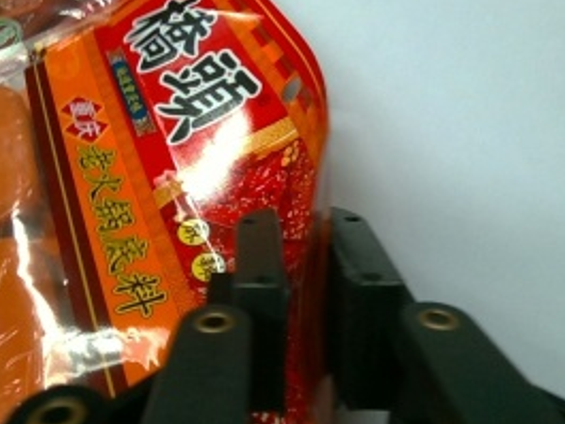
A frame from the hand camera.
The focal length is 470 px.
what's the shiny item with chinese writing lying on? it's lying on a plain white surface.
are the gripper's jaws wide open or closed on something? mostly closed, around an edge
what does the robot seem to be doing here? grabbing a packet by its edge
What's nearer the camera in this picture, the surface at (246, 212) or the surface at (538, 128)? The surface at (246, 212).
What's the straight distance from the red hotpot-base packet @ (180, 137) over to the surface at (538, 128)? 10.0 cm.
Camera-to-red hotpot-base packet @ (180, 137) range? 12.2 cm.
